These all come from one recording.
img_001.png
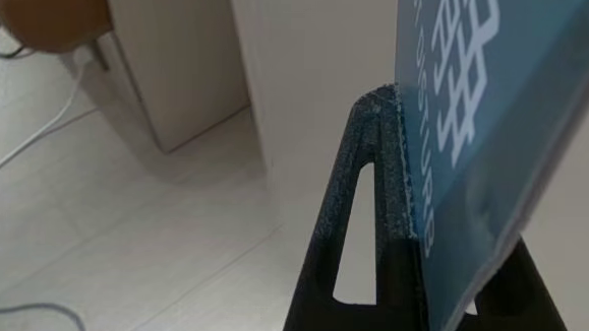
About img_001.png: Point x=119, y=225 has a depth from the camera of 116.6 cm.
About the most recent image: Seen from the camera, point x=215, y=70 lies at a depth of 118.4 cm.
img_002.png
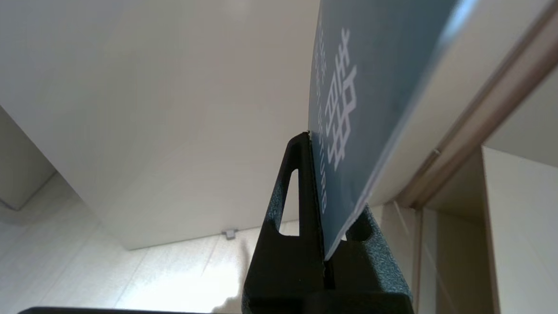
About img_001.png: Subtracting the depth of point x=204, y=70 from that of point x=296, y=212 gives -40.5 cm.
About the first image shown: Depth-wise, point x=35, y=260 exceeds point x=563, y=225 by 57.0 cm.
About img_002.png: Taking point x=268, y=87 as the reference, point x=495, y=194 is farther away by 12.0 cm.
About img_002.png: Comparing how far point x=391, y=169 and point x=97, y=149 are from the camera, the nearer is point x=97, y=149.
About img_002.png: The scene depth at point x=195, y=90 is 52.4 cm.
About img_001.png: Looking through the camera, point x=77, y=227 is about 117.3 cm away.
